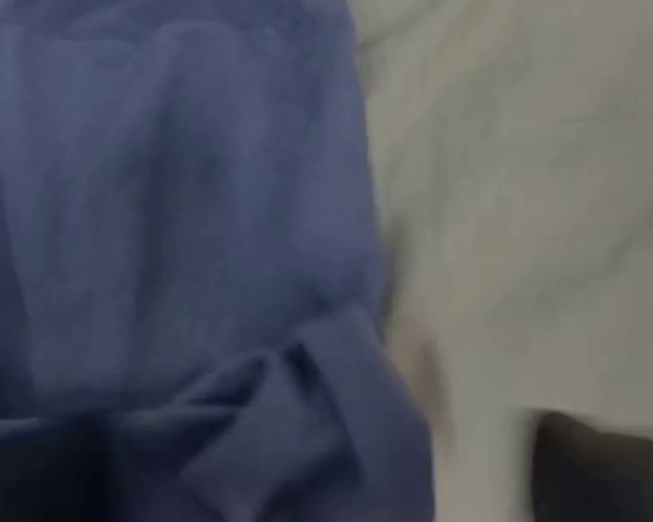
The direct distance between the surface at (74,1) and the surface at (507,408) works out to eleven inches.
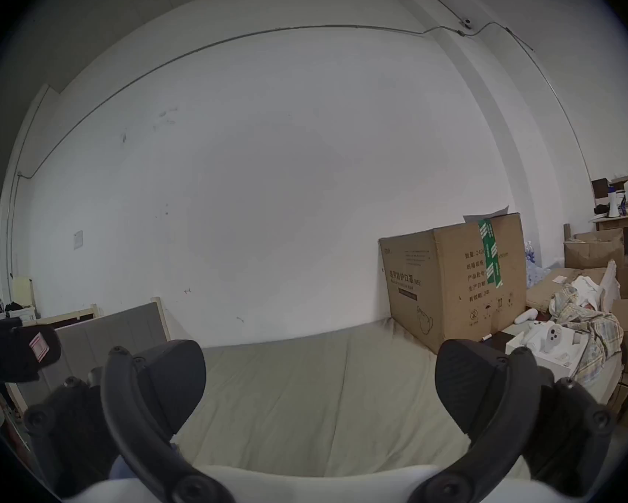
The direct distance between the surface at (369,277) and the surface at (201,268) works out to forty-one inches.
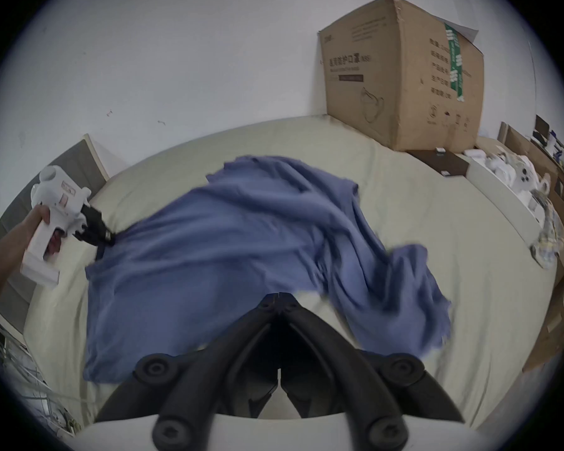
The direct distance between the surface at (149,195) and the surface at (385,351) works out to twenty-four inches.
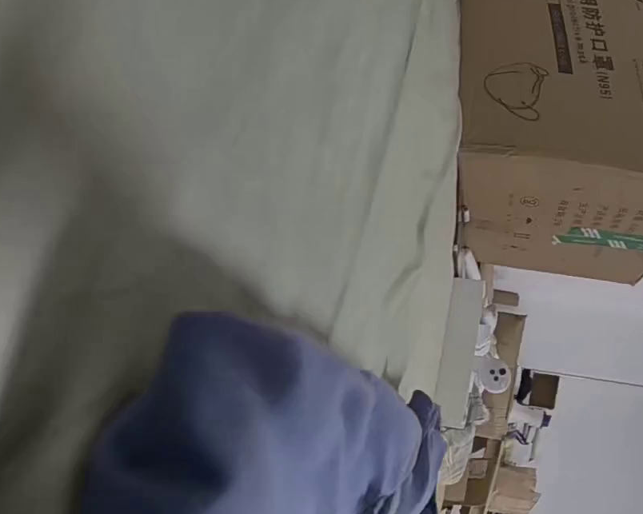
The direct distance between the surface at (469,321) and the surface at (552,157) works out to thirteen inches.
